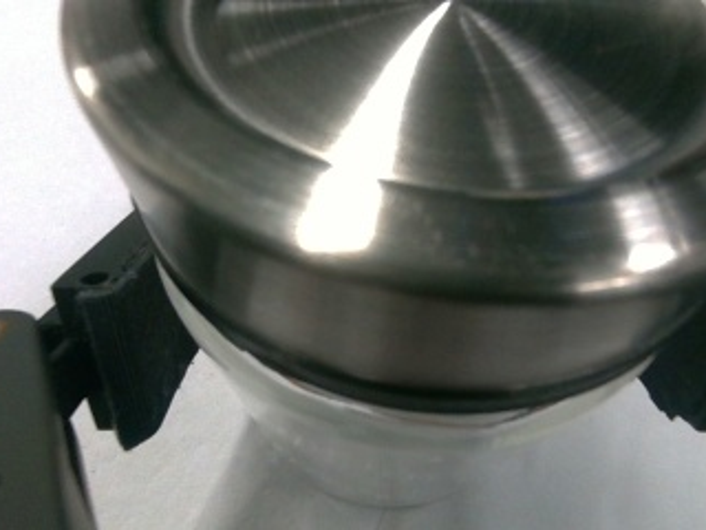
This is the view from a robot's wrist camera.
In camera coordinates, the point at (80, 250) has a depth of 156mm.
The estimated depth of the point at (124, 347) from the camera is 75mm.
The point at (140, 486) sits 120mm from the camera.
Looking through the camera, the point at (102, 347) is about 74mm away.
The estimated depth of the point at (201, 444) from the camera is 125mm.
